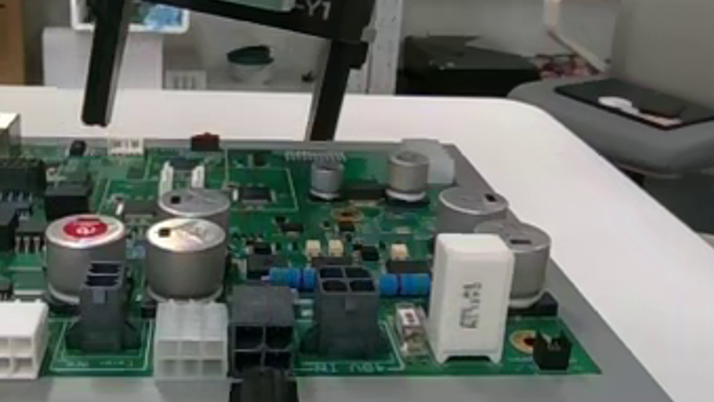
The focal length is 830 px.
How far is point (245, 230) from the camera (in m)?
0.235
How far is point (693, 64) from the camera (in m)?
1.917
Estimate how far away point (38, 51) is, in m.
2.740
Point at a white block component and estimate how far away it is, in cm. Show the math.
Position in the image: (470, 293)
Edge pixels: (464, 356), (476, 235)
Size in pixels = √((476 - 464)² + (356 - 235)²) = 122 px
Physical size ≈ 2.5 cm
Distance = focal length · physical size / size in pixels = 830 · 2.5 / 122 = 17.0 cm
